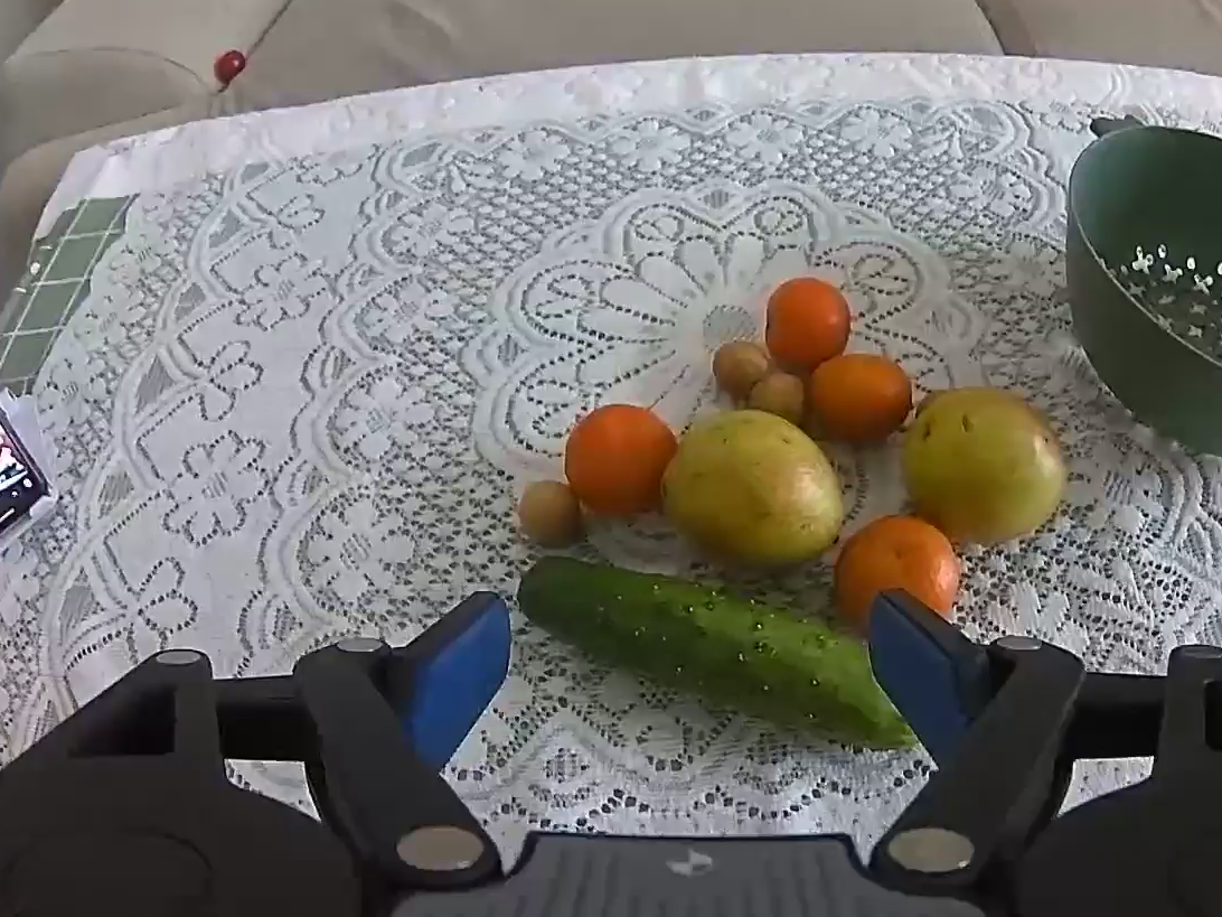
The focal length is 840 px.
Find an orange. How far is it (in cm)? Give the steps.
Pixel: (618, 450)
Edge pixels: (600, 513), (633, 405)
Size in the image = √((633 − 600)² + (513 − 405)²) = 113 px
True size ≈ 4.6 cm
Depth = focal length × true size ÷ size in the image = 840 × 4.6 ÷ 113 = 34.2 cm
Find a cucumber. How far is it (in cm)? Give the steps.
Pixel: (768, 663)
Edge pixels: (704, 701), (739, 597)
Size in the image = √((739 − 704)² + (701 − 597)²) = 110 px
True size ≈ 3.9 cm
Depth = focal length × true size ÷ size in the image = 840 × 3.9 ÷ 110 = 29.8 cm
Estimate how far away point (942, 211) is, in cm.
47.2
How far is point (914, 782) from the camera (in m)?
0.278
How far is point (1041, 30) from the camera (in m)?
0.656
